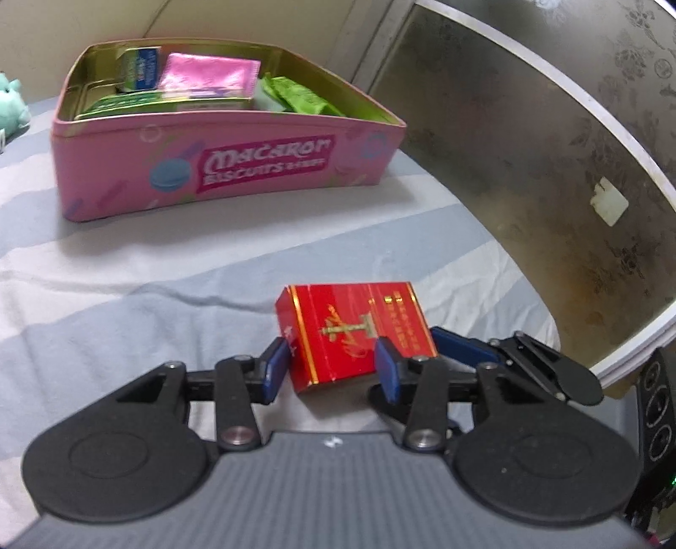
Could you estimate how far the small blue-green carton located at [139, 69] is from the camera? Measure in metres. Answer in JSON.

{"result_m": 0.181}

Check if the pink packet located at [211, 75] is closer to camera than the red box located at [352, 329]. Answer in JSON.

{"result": false}

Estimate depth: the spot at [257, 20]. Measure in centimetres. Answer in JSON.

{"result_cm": 37.1}

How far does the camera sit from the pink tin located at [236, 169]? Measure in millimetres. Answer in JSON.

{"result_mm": 207}

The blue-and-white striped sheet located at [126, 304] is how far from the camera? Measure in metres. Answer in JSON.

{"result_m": 0.141}

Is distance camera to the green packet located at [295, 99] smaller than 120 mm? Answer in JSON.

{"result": false}

